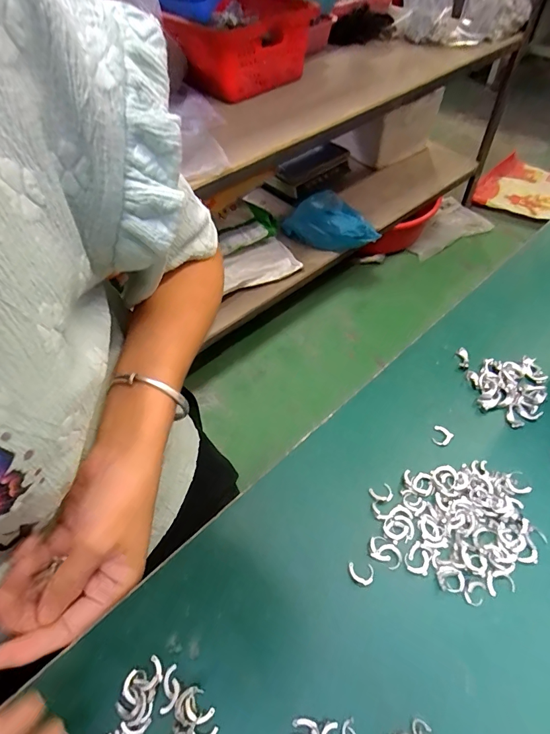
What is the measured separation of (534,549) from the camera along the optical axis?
0.756 ft

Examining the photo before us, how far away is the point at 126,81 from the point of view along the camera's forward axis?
189mm

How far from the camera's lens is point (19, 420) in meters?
0.168

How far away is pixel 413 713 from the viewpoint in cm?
19.3

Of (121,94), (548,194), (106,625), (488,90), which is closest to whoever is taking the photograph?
(121,94)

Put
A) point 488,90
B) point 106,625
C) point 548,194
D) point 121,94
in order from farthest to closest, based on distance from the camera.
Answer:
point 488,90 > point 548,194 > point 106,625 > point 121,94

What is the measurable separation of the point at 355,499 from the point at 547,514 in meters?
0.118

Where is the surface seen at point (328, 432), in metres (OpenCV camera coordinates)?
(0.039, 0.048, 0.284)

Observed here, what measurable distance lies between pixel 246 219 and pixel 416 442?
0.998 metres

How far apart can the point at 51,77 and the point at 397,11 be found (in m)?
1.454

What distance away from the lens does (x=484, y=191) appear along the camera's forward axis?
158.4cm

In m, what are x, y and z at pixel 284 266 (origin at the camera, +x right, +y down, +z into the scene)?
(0.028, -0.293, 1.137)

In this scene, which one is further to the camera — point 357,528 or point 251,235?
point 251,235

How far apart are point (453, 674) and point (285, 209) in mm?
1416

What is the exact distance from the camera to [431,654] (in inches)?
8.12

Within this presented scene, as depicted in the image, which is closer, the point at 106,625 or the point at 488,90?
the point at 106,625

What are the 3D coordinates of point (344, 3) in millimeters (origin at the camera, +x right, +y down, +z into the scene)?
(225, -1172, 1256)

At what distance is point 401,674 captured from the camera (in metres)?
0.202

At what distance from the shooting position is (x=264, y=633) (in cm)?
21.5

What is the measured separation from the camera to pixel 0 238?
0.151 m

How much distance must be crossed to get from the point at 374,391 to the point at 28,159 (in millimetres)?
252

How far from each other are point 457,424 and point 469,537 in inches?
3.11

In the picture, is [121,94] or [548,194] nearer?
[121,94]
